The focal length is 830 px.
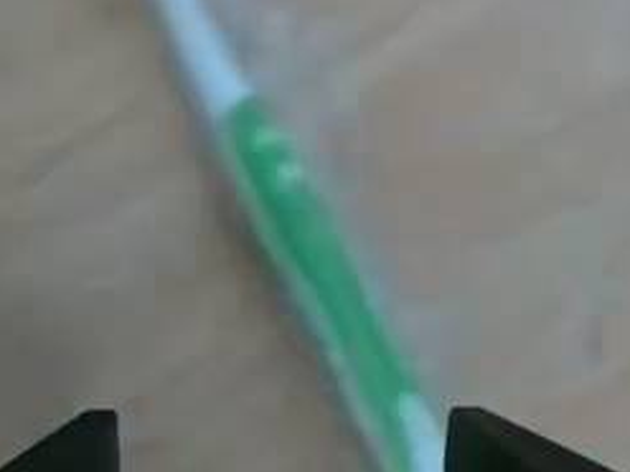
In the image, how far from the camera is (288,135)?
4.92 inches

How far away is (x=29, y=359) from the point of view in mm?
107

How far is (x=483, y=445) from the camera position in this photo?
0.095m

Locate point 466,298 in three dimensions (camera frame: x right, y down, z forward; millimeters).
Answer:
(25, 11, 144)

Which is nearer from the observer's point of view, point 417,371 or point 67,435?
point 67,435

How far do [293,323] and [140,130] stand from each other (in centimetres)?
3.7

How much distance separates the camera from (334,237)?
130 millimetres

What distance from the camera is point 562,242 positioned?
0.505 ft

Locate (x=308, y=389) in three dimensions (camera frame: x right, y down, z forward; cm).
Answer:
(-0.1, 2.4, 12.9)

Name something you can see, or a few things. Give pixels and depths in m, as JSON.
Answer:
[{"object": "wrapped toothbrush", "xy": [288, 232], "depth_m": 0.126}]

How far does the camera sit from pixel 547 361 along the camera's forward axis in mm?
154

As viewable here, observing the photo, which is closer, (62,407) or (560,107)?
(62,407)

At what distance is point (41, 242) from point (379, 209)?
0.054m

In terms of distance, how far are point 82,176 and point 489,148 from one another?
0.229 ft

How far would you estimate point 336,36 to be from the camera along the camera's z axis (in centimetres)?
12.9

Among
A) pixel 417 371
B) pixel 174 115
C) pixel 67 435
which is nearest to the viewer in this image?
pixel 67 435

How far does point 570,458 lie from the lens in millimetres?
91

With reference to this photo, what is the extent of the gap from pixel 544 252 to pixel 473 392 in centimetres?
2.8
